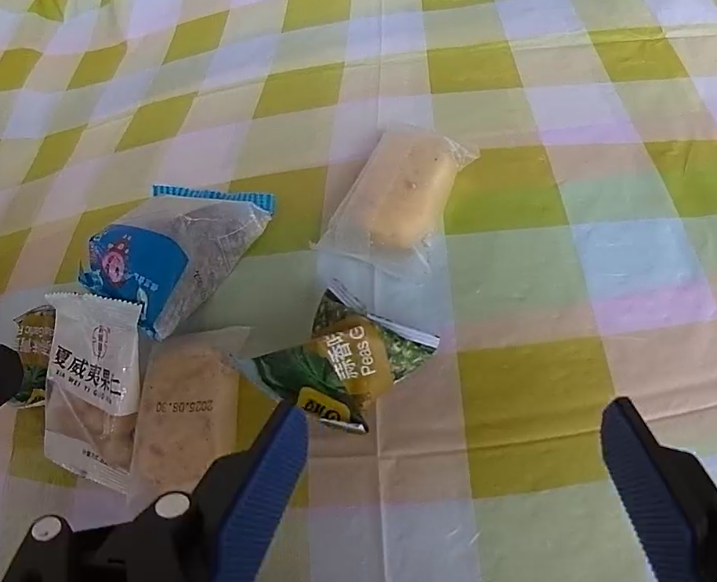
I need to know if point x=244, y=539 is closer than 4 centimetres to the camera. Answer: no
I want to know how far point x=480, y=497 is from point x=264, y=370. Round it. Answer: ~8 centimetres
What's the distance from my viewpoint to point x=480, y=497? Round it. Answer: ~15 centimetres
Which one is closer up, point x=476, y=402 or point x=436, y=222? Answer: point x=476, y=402
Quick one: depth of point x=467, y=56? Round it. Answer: ~29 centimetres
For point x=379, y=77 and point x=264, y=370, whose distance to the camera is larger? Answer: point x=379, y=77
